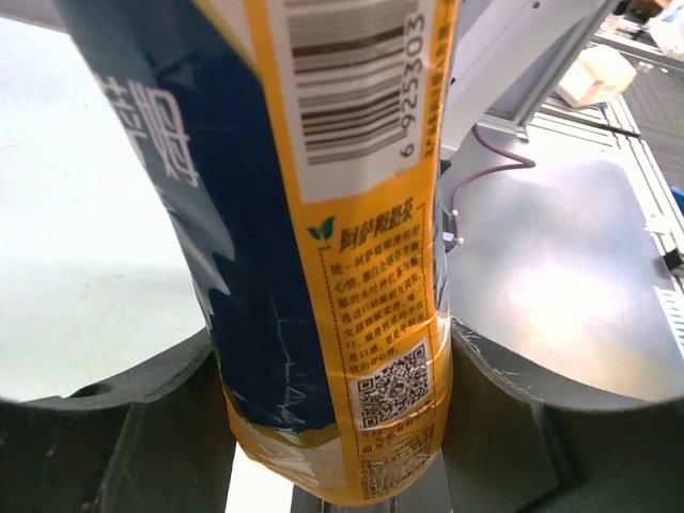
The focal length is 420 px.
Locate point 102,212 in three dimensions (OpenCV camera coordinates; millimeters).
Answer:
(-278, -55, 473)

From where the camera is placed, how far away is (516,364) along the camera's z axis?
0.292 feet

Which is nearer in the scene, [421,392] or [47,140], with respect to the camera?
[421,392]

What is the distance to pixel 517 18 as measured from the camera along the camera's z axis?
335 mm

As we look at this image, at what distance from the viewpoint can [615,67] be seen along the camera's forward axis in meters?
0.81

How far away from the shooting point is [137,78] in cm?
5.2

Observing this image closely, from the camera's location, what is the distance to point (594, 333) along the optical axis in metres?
0.54

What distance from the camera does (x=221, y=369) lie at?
0.306ft

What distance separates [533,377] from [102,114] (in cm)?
63.0

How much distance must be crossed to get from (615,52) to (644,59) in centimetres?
31.7

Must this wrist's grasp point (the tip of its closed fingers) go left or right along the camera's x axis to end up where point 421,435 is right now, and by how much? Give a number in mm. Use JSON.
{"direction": "right", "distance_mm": 21}

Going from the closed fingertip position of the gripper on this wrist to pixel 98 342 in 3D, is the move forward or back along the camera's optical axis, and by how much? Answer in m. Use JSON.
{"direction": "forward", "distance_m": 0.250}

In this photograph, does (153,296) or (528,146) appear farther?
(528,146)

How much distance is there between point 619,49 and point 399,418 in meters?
1.28

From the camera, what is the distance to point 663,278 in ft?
2.07

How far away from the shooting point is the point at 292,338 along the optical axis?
0.08m

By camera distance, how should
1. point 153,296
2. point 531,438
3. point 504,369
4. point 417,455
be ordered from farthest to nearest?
point 153,296, point 417,455, point 504,369, point 531,438

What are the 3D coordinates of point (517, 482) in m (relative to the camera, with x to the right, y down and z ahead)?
(0.029, 0.037, 0.069)

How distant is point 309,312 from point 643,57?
4.393 feet

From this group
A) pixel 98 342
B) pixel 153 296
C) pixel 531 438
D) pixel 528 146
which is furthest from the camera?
pixel 528 146

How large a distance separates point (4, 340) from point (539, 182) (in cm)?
73.0

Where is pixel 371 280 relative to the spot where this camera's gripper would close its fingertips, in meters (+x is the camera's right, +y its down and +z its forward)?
(0.006, -0.014, -0.076)

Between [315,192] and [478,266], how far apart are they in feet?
1.73

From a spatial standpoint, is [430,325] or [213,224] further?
[430,325]

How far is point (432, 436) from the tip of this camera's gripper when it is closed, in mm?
56

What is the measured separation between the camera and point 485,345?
101 millimetres

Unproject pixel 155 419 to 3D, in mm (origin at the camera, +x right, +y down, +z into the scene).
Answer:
(-32, 27, 70)
